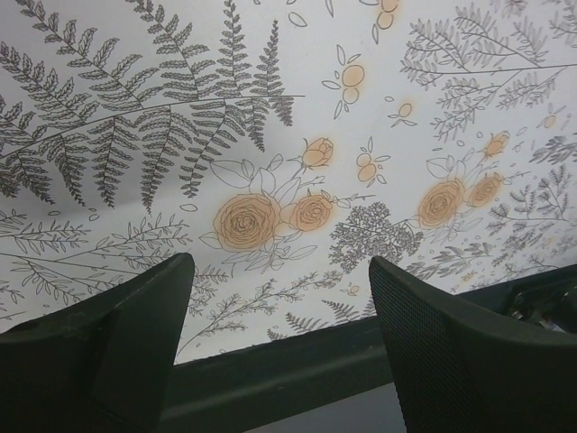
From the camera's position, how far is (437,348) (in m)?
0.083

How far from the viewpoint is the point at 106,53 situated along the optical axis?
0.140 m

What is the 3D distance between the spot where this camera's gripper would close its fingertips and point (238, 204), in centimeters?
6.0

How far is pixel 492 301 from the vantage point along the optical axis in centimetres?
37.4

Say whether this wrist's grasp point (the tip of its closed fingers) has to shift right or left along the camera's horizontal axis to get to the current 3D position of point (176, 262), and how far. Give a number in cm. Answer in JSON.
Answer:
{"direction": "left", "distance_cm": 3.7}

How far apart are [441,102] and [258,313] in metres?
0.182

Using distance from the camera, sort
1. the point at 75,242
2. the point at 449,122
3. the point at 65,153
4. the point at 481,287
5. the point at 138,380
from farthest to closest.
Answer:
1. the point at 481,287
2. the point at 449,122
3. the point at 75,242
4. the point at 65,153
5. the point at 138,380

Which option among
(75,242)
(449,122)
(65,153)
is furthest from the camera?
(449,122)

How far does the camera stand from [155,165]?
17.1 centimetres

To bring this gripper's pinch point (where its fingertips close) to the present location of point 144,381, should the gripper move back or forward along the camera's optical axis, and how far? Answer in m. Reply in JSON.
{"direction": "back", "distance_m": 0.049}

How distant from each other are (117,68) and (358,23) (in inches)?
4.39

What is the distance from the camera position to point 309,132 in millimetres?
190

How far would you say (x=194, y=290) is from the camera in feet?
0.726

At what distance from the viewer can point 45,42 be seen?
131 millimetres

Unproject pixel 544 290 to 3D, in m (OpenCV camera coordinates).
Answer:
(0.294, 0.078, 0.389)

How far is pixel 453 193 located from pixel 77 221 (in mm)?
242

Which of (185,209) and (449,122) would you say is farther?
(449,122)

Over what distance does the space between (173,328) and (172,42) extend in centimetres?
11.4

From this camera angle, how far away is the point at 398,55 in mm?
184

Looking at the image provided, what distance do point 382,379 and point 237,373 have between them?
7.14 inches

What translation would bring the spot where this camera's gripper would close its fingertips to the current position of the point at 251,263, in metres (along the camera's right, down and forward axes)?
(-0.017, 0.010, 0.077)

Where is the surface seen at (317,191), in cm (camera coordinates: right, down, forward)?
(2.2, -1.7, 21.3)

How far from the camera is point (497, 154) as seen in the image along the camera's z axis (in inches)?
9.93

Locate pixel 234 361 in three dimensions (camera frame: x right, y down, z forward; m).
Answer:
(-0.036, 0.110, 0.273)

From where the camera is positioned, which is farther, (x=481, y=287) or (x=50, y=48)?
(x=481, y=287)

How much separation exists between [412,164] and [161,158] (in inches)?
6.08

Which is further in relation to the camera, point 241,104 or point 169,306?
point 241,104
